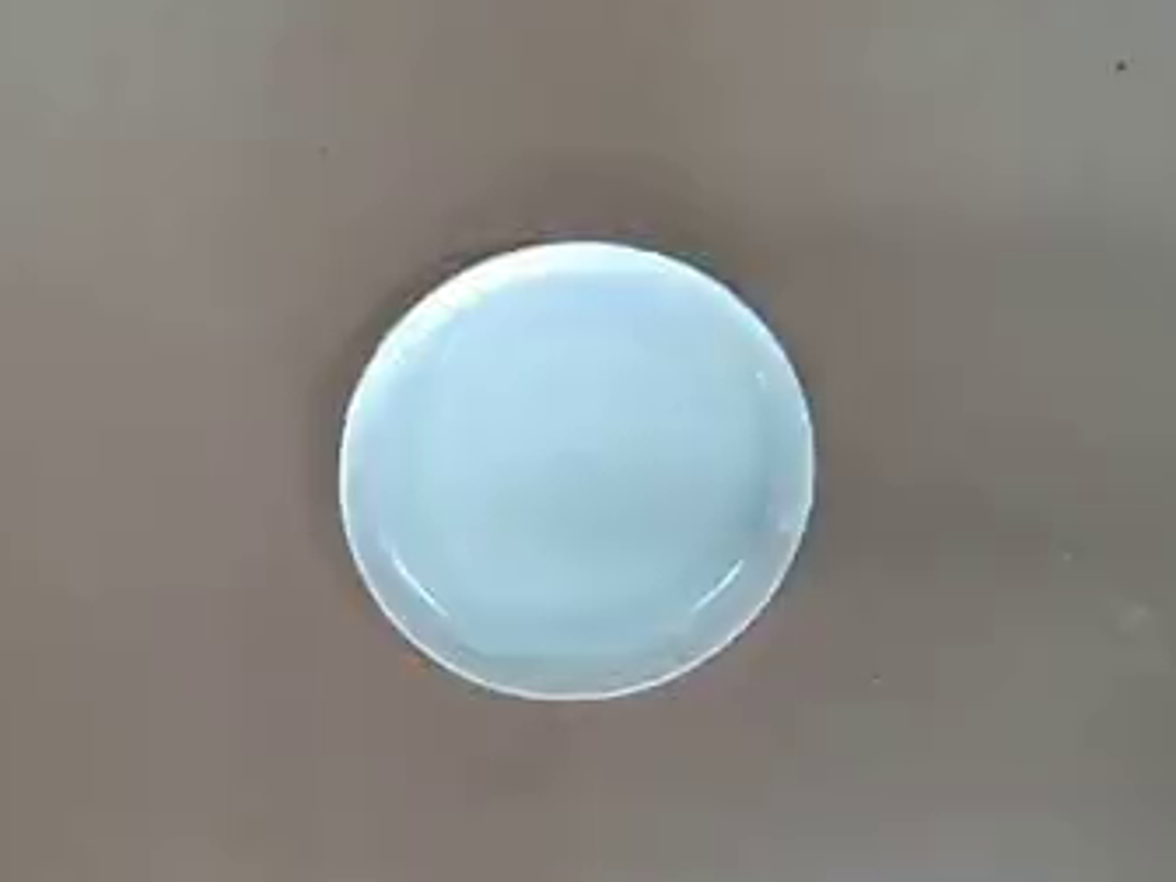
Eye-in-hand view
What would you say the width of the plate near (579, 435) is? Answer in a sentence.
The real width of the plate near (579, 435) is roughly 18.7 cm.
